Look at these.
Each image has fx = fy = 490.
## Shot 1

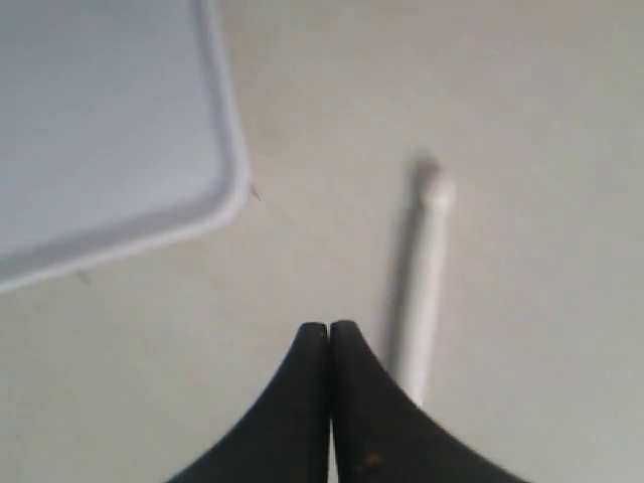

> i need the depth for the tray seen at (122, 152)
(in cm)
26.6 centimeters.
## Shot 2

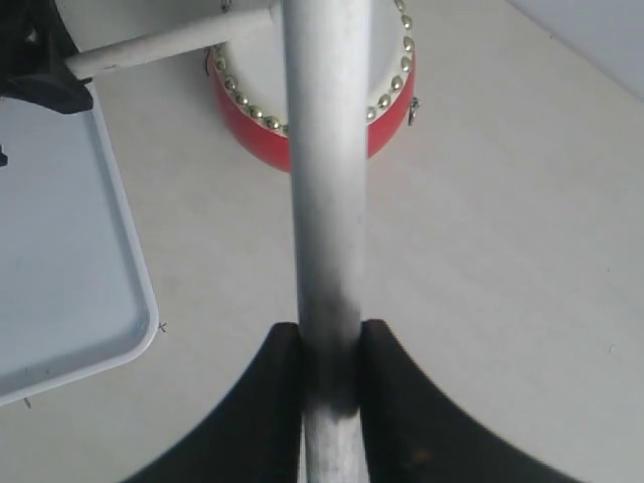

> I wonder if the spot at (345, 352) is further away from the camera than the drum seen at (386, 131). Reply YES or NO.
NO.
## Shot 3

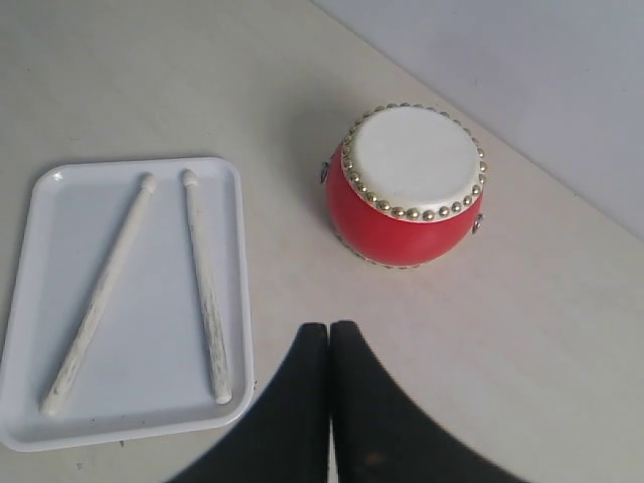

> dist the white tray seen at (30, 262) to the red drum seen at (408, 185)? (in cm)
33.4 centimeters.
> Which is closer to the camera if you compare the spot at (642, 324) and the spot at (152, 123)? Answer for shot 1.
The spot at (642, 324).
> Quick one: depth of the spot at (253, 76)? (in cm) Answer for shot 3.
59.2 centimeters.
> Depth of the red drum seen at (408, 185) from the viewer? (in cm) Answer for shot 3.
39.2 centimeters.
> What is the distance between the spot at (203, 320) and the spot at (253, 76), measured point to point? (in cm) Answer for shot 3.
30.6 centimeters.
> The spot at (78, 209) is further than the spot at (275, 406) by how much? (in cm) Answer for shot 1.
18.8 centimeters.
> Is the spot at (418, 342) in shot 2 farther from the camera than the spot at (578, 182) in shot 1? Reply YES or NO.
YES.
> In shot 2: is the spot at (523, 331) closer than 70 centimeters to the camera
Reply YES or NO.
YES.
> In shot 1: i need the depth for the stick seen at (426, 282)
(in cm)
23.2 centimeters.
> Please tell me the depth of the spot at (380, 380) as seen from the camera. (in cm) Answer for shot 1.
8.8 centimeters.
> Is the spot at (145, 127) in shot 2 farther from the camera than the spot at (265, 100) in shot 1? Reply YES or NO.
YES.
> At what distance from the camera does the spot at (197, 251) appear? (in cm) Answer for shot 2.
37.8 centimeters.
